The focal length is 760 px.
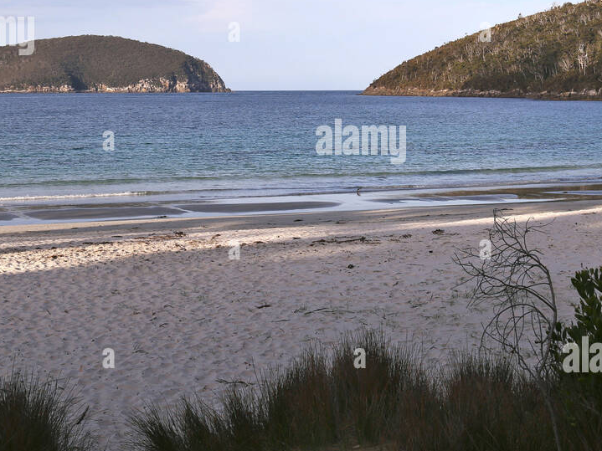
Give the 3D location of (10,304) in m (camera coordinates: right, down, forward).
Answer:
(-4.42, 1.19, 12.04)

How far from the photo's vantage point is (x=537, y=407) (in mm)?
4847

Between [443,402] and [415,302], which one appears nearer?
[443,402]

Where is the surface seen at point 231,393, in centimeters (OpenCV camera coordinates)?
(-57, 139, 642)

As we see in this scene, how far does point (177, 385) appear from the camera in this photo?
8.19 metres

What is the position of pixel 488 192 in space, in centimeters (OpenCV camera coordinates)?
(732, -127, 2900)

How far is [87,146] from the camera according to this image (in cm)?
5990

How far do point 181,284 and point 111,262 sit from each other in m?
2.67

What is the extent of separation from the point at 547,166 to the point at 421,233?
2624 centimetres

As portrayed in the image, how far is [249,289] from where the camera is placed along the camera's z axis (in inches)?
498

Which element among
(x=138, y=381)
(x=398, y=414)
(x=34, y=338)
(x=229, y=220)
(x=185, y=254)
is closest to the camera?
(x=398, y=414)

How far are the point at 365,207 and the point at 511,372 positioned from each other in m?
18.9

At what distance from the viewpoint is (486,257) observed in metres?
14.7

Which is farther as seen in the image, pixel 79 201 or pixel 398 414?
pixel 79 201

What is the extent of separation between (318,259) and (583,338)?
10.6 metres

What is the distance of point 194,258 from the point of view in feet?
50.8

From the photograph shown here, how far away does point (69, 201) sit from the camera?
2889 centimetres

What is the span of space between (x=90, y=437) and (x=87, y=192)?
26.7 m

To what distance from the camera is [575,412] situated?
4377mm

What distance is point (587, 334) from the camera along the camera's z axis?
14.6 ft

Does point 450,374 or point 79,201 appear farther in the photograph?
point 79,201

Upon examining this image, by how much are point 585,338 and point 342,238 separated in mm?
13288

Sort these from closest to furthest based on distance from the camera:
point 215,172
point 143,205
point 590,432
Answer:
1. point 590,432
2. point 143,205
3. point 215,172
